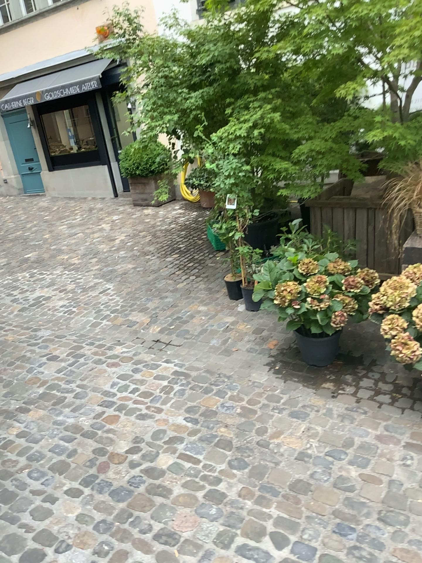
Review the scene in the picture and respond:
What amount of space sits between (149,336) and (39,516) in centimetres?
174

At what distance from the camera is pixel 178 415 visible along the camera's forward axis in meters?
2.64

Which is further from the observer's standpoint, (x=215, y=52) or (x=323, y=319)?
(x=215, y=52)

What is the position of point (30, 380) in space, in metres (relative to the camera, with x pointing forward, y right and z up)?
(3.22, -1.23, -0.72)

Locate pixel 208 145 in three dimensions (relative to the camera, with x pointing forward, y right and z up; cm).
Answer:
(387, -1, 107)

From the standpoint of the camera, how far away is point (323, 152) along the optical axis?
367cm

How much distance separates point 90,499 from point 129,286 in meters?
2.82

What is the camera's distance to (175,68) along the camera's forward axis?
3.96 metres

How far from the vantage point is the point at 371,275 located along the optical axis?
111 inches

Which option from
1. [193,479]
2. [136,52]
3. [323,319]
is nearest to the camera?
[193,479]

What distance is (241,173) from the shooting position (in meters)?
3.68

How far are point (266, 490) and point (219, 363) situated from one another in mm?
1186

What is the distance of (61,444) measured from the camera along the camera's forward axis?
8.27ft

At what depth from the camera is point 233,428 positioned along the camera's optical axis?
247cm

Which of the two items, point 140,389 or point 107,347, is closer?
point 140,389

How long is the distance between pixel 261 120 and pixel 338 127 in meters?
0.66

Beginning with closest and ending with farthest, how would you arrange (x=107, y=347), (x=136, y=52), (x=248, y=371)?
(x=248, y=371)
(x=107, y=347)
(x=136, y=52)

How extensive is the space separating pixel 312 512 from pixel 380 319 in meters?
1.32

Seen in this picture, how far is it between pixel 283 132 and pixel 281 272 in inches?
53.2

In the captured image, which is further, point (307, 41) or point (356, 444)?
point (307, 41)

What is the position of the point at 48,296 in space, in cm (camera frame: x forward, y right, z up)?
(482, -166, -22)

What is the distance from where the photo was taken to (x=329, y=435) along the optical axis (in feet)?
7.72

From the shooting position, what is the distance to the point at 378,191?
13.9 feet
